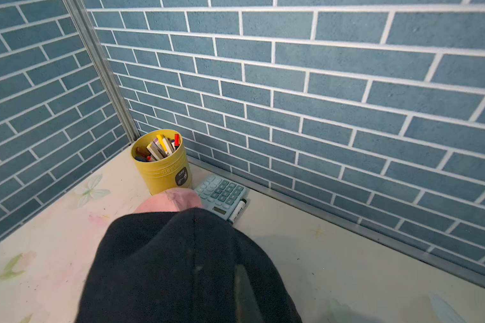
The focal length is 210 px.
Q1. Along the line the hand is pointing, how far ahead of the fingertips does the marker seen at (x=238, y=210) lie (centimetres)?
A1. 33.7 cm

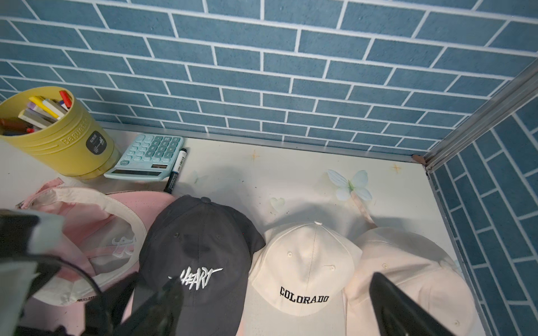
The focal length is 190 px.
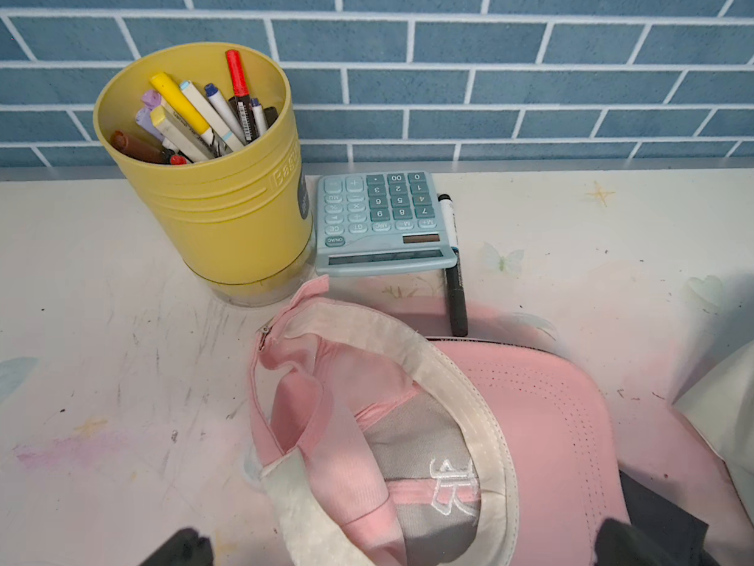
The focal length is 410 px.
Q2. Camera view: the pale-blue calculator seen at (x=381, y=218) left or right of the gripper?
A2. left

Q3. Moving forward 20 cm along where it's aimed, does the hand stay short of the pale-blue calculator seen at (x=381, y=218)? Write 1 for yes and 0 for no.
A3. 1

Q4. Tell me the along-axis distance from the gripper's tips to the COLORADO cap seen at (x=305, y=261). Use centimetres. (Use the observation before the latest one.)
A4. 14.9 cm

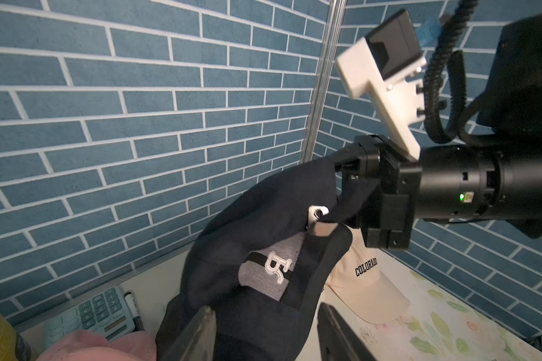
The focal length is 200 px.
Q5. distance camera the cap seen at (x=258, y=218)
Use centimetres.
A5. 17.0 cm

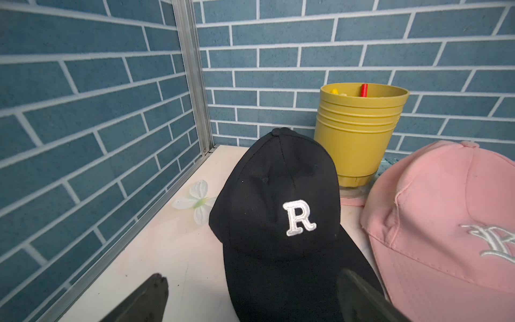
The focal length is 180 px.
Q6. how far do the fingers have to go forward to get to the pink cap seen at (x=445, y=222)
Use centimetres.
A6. 8.8 cm

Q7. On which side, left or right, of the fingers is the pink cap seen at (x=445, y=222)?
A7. right

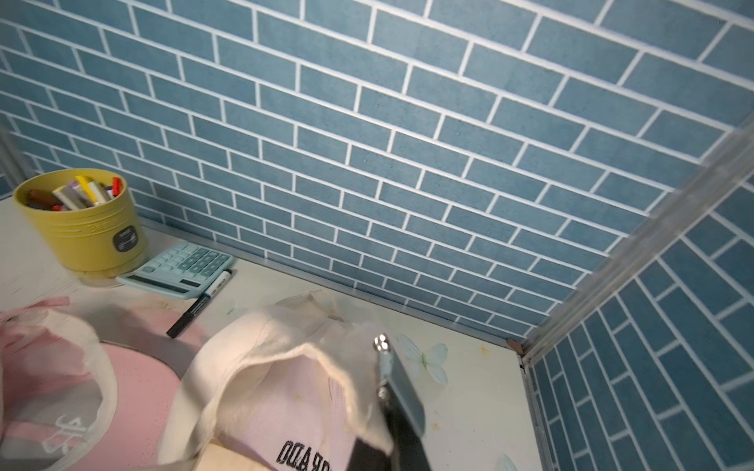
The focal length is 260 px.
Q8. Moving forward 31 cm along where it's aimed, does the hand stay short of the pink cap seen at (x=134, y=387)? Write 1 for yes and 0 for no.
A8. 0

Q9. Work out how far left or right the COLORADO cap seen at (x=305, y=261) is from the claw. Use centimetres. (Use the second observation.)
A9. right by 5.3 cm

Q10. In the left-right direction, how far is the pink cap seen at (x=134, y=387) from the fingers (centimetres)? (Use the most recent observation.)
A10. left by 32.7 cm

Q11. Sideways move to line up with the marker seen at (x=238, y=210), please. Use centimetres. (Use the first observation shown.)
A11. right by 2.2 cm

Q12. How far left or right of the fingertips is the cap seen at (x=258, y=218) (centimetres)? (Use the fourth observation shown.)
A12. left by 0.6 cm

